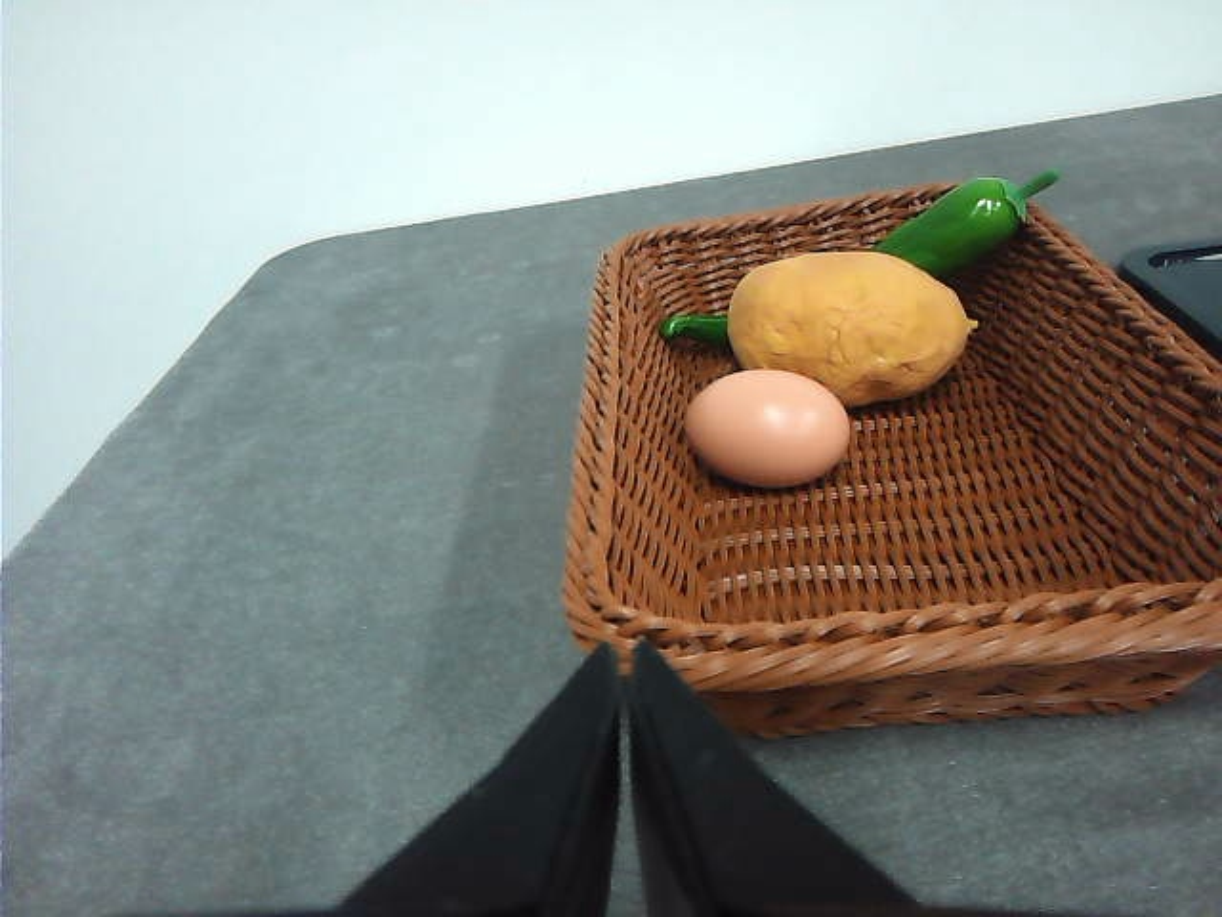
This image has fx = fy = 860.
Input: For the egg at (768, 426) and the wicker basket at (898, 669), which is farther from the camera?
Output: the egg
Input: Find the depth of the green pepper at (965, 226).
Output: 0.367 m
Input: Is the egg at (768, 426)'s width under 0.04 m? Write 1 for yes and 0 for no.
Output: 0
